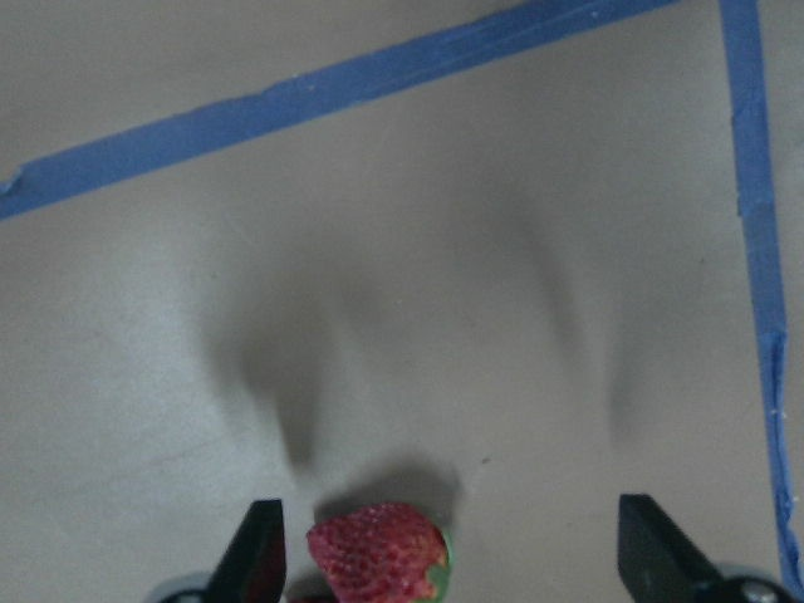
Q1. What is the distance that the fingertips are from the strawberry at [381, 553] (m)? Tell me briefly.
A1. 0.022 m from the fingertips.

